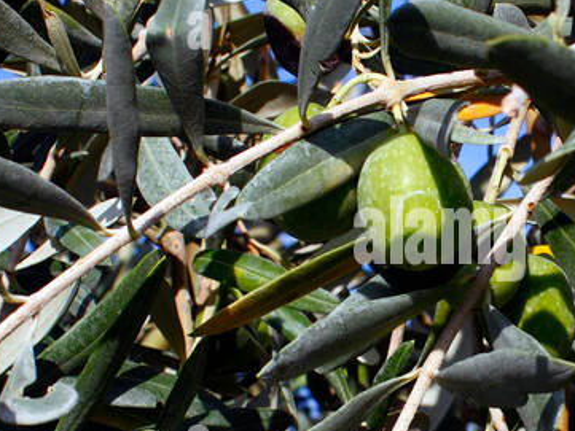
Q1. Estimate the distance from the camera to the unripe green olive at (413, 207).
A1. 9.6 inches, roughly.

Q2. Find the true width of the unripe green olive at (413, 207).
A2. Roughly 0.7 inches.

